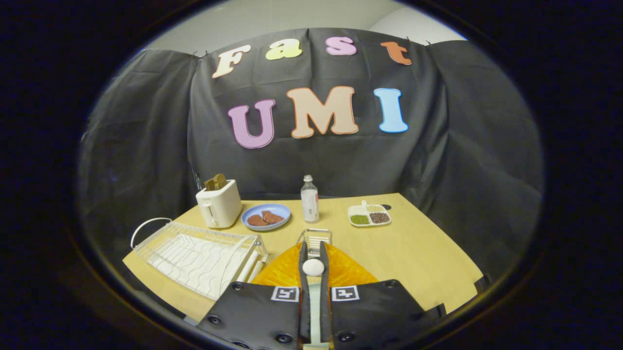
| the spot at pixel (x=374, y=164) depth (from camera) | 805 mm |
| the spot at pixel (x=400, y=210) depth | 598 mm |
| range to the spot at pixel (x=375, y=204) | 650 mm |
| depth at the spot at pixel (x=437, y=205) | 777 mm |
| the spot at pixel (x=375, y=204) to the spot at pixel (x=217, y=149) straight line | 951 mm |
